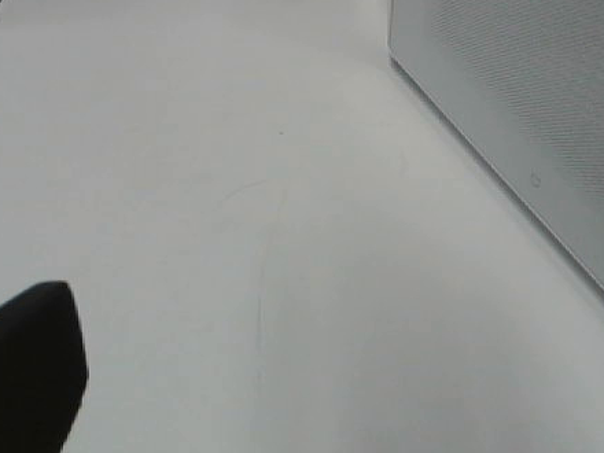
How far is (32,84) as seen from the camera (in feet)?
1.888

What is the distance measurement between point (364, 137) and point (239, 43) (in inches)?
6.48

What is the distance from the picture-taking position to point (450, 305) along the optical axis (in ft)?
1.367

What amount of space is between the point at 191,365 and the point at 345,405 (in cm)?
9.1

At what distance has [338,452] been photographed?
0.367 meters

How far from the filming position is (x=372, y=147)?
0.505 m

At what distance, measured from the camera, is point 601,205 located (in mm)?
380

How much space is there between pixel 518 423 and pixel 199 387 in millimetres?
176

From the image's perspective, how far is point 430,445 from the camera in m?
0.365

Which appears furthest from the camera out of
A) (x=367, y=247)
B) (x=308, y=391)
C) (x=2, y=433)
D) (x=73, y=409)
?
(x=367, y=247)

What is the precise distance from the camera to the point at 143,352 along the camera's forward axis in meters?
0.412

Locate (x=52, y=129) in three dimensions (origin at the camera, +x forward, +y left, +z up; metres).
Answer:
(0.538, 0.192, 0.076)

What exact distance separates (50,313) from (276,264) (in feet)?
1.084

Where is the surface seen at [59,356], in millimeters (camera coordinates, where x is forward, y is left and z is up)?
(118, 40, -21)

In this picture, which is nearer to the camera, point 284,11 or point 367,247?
point 367,247

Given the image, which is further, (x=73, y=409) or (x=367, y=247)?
(x=367, y=247)

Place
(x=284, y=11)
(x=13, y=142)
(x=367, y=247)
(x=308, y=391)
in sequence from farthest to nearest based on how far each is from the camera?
(x=284, y=11)
(x=13, y=142)
(x=367, y=247)
(x=308, y=391)

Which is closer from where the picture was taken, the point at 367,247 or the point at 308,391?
the point at 308,391

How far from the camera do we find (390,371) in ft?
1.289

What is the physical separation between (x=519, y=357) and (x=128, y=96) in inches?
14.31

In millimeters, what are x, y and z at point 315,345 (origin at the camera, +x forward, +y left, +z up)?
(406, -8, -69)

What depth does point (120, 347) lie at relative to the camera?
0.414 metres

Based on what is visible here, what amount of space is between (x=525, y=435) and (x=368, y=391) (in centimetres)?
8.6
